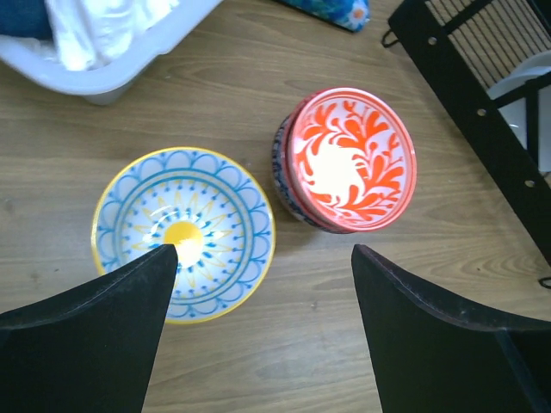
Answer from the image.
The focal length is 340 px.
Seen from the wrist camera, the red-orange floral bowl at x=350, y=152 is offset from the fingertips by 7 centimeters to the right.
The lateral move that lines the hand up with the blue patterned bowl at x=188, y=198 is 7 centimeters to the left.
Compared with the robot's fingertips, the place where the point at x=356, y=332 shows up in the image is lower.
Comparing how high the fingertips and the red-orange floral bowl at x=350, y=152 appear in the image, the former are lower.
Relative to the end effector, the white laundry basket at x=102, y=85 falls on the left.
